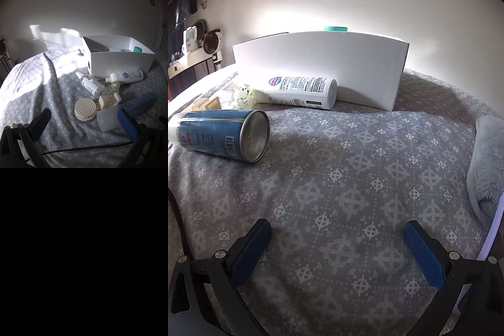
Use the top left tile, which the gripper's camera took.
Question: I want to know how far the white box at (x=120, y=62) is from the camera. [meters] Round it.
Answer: 0.23 m.

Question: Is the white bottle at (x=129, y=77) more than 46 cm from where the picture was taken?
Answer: No.

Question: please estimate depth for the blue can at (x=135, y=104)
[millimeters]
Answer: 157 mm.

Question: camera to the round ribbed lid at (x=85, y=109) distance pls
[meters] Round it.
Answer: 0.18 m.

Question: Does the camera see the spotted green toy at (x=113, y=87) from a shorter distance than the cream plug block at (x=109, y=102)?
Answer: No.

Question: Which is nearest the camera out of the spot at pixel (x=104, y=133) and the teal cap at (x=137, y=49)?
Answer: The spot at pixel (x=104, y=133).

